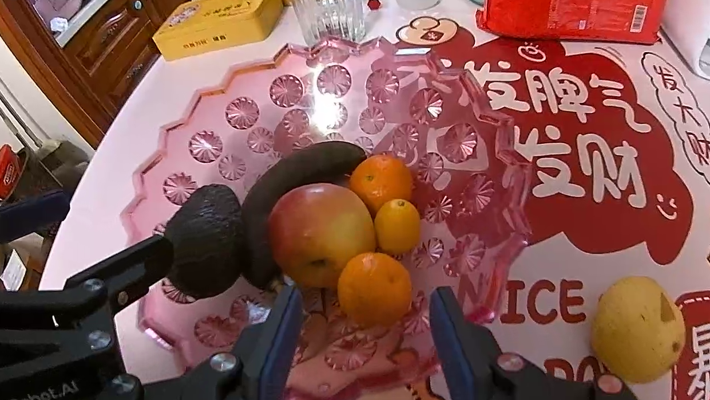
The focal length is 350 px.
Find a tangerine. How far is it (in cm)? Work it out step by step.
Pixel: (375, 286)
Endpoints: (337, 290), (411, 290)
Size in pixels = 411 − 337 = 74 px
Actual size ≈ 3.8 cm
Distance from the camera = focal length × actual size ÷ size in pixels = 350 × 3.8 ÷ 74 = 18.0 cm
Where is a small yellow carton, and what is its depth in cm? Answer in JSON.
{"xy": [244, 14], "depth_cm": 38.5}
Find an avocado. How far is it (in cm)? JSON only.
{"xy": [206, 234], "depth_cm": 19.1}
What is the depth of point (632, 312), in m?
0.151
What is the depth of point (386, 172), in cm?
23.6
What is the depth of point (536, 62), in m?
0.335
